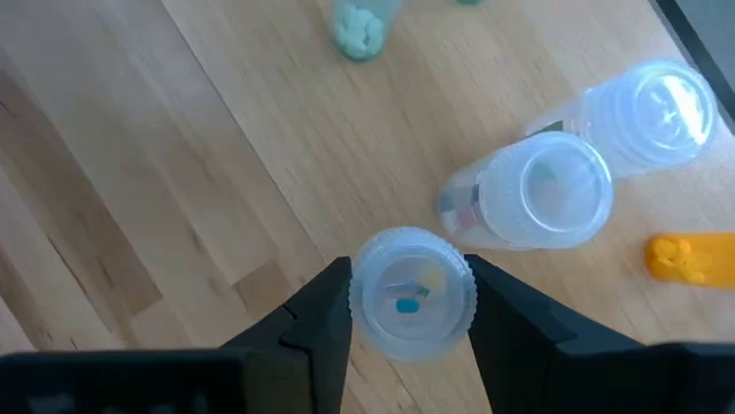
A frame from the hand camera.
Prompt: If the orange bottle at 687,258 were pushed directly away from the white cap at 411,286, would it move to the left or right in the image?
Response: right

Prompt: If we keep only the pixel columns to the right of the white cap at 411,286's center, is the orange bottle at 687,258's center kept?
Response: yes

